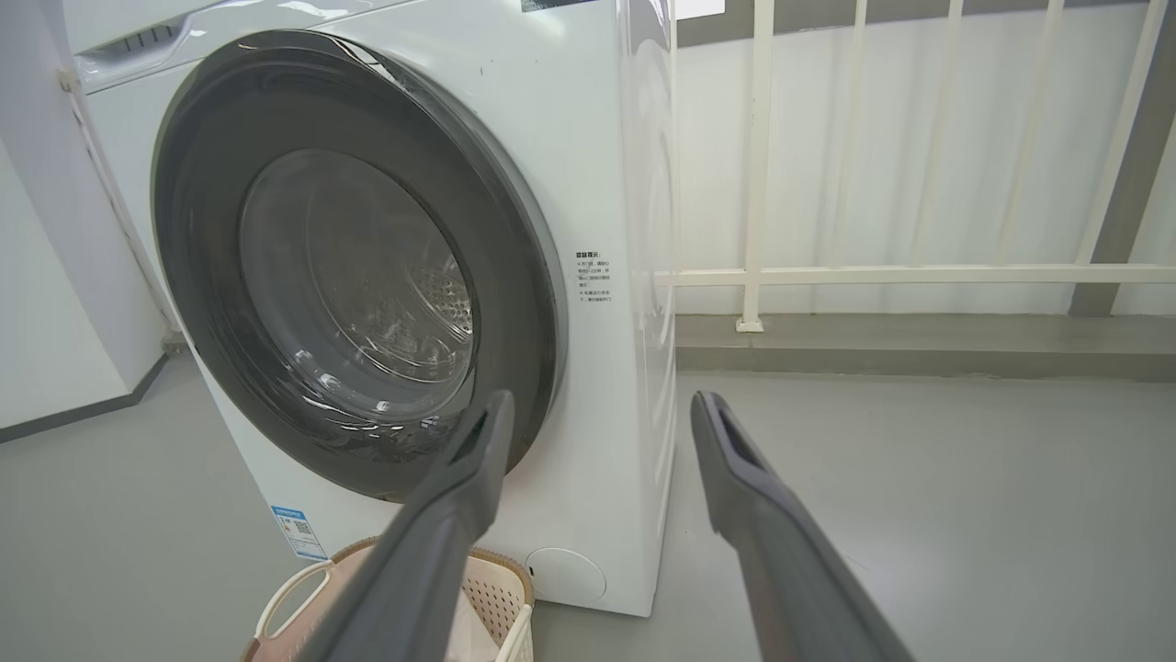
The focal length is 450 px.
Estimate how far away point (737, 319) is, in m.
1.374
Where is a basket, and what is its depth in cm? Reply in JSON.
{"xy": [496, 585], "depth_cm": 53.9}
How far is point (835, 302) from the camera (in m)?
1.362
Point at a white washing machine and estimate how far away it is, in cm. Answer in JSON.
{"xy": [390, 159], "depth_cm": 39.3}
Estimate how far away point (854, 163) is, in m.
1.155
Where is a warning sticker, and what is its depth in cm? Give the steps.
Position in the image: (593, 279)
Endpoints: (592, 251), (595, 301)
Size in the image = √((595 - 592)² + (301 - 251)²) = 50 px
Real size ≈ 4.7 cm
Distance = focal length × real size / size in the image = 450 × 4.7 / 50 = 42.3 cm
